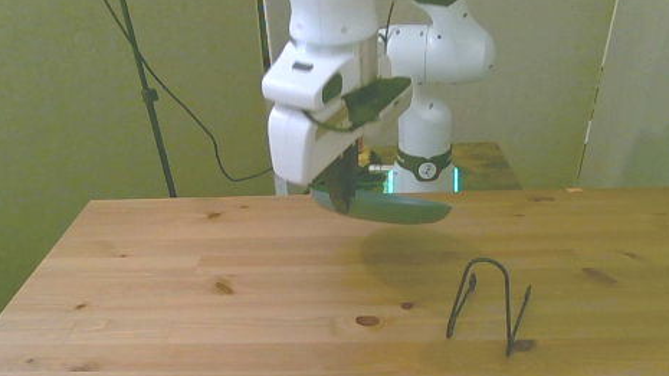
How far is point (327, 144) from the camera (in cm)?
58.0
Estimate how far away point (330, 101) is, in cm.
54.1
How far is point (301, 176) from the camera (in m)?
0.557
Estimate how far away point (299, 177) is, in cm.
55.8
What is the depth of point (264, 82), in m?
0.528
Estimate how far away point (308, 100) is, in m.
0.509
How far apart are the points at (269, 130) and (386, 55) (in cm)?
18.2
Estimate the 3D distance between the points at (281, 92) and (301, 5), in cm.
8.0
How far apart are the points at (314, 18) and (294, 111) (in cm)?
8.5
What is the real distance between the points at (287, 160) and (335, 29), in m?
0.129
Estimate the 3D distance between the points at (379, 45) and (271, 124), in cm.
18.7
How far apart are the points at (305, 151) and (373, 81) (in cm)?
14.7
